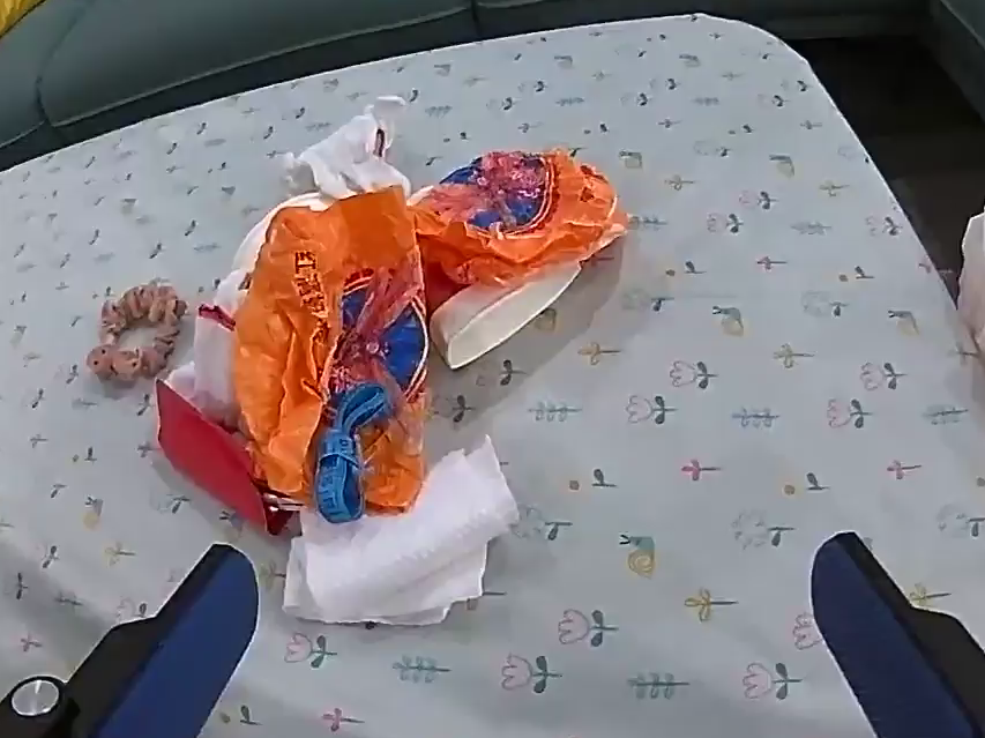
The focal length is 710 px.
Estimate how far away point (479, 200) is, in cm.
37.2
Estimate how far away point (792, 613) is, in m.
0.266
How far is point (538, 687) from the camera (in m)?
0.263
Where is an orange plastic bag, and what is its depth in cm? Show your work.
Pixel: (330, 311)
Edge pixels: (234, 349), (426, 349)
Size in pixels = 426 - 234 = 192 px
Real size ~ 8.9 cm
Distance = focal length * real size / size in pixels = 710 * 8.9 / 192 = 32.9 cm
